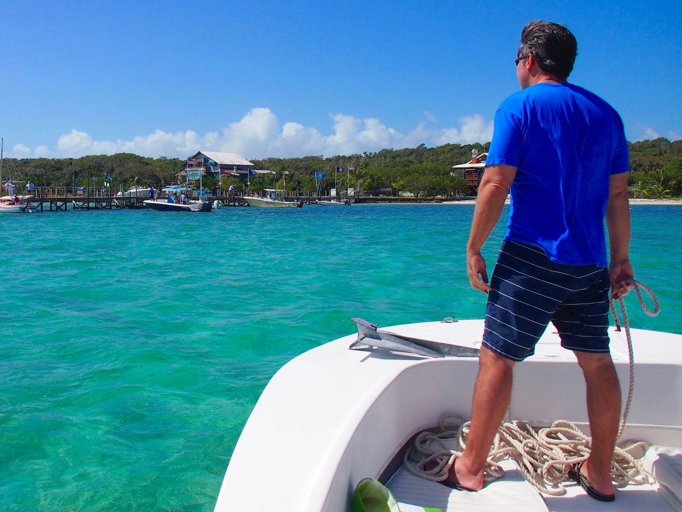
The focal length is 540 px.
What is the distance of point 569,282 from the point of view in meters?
1.66

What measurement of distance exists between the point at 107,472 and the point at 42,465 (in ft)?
1.37

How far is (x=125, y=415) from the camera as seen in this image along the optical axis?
3762 millimetres

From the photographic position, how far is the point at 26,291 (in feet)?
28.1

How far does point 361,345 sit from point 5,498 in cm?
205

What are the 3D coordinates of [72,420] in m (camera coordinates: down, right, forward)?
(1.13, -1.83, 3.67)

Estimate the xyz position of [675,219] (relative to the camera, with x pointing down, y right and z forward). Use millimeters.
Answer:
(-2721, 24644, 39656)

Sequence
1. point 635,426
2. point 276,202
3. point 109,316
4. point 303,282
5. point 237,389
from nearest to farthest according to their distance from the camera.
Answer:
point 635,426, point 237,389, point 109,316, point 303,282, point 276,202

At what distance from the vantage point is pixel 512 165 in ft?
5.35

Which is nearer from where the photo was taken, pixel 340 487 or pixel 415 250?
pixel 340 487

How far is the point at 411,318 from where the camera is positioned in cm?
711

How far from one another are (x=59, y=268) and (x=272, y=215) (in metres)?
34.9

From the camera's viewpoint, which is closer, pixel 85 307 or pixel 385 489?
pixel 385 489

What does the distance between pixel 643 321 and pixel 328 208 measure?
188 ft

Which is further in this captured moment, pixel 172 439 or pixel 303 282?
pixel 303 282

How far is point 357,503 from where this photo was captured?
1.32m

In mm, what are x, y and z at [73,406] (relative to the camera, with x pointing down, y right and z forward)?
(1094, -1943, 3900)

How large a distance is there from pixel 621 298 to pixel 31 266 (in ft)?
41.1

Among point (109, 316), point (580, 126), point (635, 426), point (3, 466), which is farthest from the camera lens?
point (109, 316)

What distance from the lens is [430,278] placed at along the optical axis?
1055 cm

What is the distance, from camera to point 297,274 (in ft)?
35.9

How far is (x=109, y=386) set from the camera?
14.2 feet

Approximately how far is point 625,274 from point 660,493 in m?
0.76
